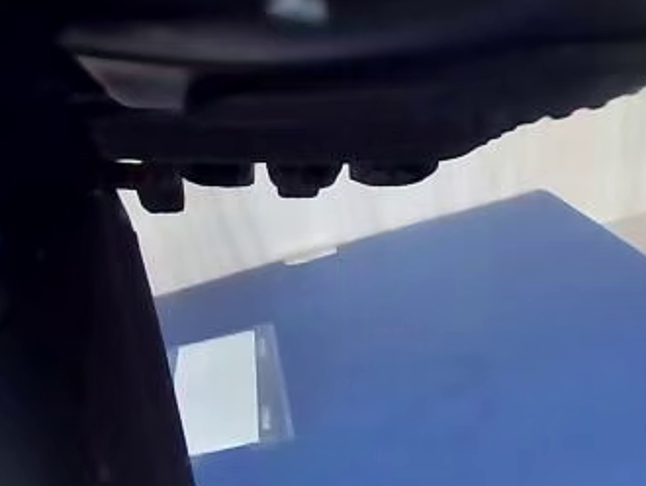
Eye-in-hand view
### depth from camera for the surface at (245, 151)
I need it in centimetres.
Close to 7.2 centimetres.

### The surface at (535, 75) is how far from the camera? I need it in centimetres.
It's 6.1 centimetres away.

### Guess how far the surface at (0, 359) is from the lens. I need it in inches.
That's 1.7 inches.

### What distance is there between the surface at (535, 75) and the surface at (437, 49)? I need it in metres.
About 0.012 metres.

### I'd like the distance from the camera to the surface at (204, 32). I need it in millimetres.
Close to 51 millimetres.

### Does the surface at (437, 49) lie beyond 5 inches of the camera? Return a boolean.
False

